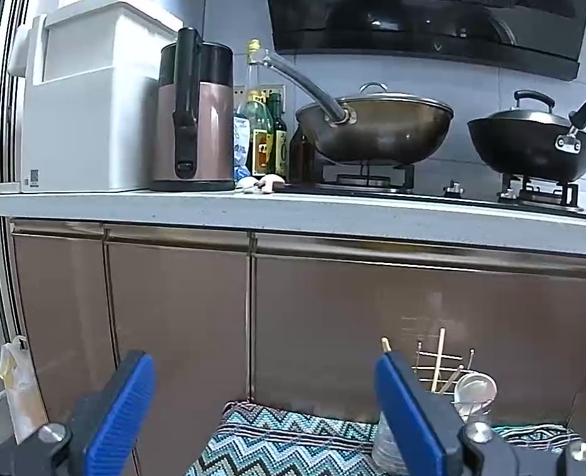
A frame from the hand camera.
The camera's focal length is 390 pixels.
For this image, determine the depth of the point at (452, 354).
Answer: 512 mm
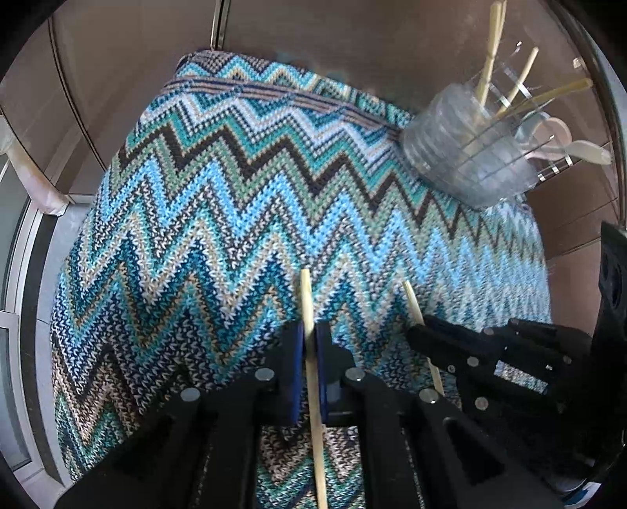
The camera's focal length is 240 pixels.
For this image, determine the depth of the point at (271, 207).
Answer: 141 mm
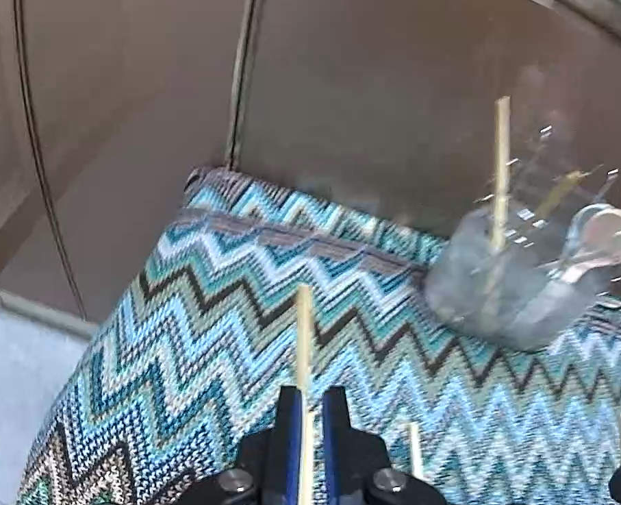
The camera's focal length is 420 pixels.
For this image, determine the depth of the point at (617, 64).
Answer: 257 mm
